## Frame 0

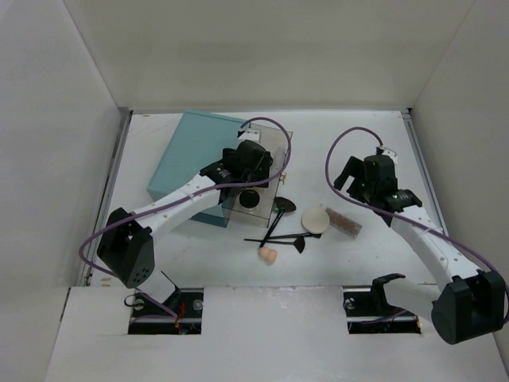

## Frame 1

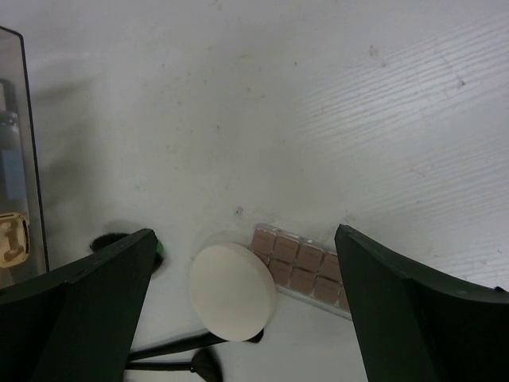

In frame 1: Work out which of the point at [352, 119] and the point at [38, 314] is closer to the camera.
The point at [38, 314]
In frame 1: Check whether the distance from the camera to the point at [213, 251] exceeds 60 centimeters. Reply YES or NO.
NO
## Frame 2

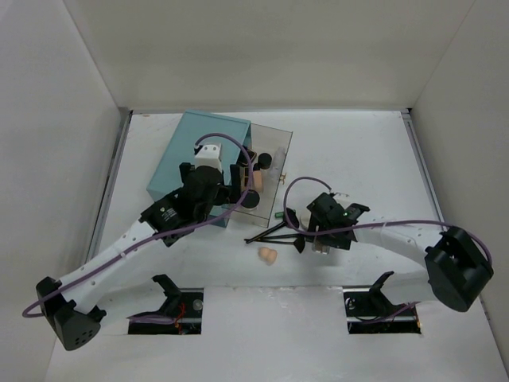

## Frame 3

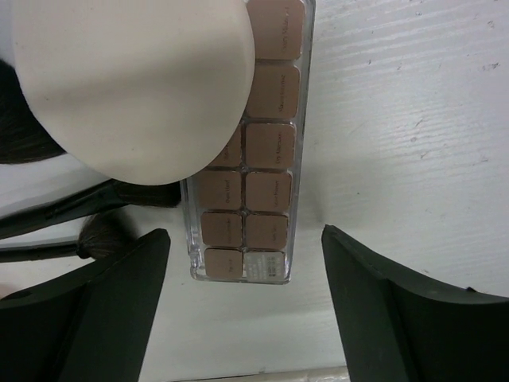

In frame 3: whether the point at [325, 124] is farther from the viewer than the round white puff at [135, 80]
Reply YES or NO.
YES
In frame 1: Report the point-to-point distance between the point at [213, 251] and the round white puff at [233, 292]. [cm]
4.0 centimeters
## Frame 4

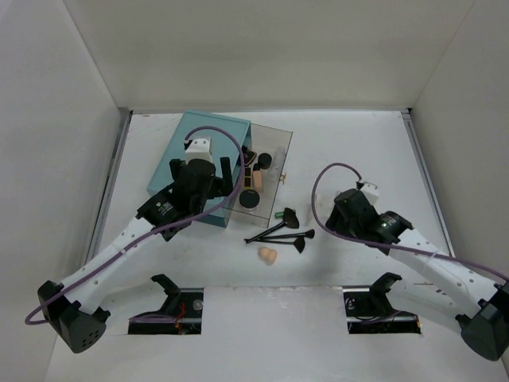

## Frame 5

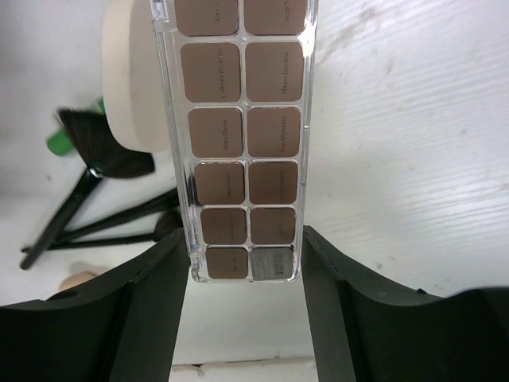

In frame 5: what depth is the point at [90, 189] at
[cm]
26.5 centimeters
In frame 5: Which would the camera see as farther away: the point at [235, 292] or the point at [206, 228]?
The point at [235, 292]
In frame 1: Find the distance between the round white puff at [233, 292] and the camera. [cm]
27.6 centimeters
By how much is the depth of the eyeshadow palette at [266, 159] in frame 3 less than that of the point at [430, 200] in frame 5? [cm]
7.9 centimeters
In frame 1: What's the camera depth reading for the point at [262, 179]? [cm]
27.9 centimeters
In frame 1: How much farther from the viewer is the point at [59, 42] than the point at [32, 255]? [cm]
10.1 centimeters
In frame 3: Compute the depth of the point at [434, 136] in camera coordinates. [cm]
13.2 centimeters
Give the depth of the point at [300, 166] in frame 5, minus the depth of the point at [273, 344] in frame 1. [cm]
-17.0 centimeters
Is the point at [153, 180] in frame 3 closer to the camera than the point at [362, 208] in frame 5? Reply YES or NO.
YES
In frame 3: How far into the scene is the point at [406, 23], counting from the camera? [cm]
11.2 centimeters
